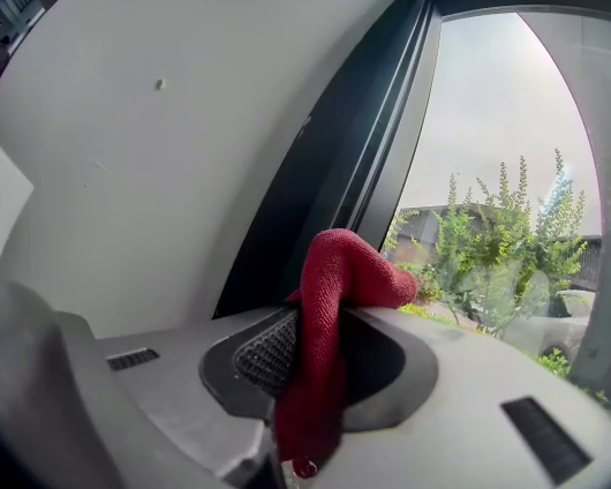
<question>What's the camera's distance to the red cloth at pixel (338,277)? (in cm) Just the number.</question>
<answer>9.7</answer>
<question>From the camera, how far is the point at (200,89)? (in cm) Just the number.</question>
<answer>7.9</answer>
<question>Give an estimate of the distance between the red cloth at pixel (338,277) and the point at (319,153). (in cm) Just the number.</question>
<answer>10.4</answer>
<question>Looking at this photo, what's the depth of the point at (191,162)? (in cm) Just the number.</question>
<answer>9.6</answer>
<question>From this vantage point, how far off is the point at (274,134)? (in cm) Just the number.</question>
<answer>11.9</answer>
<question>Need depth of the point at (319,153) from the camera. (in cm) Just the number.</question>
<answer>13.5</answer>
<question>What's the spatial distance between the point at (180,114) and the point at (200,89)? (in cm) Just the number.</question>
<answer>2.2</answer>
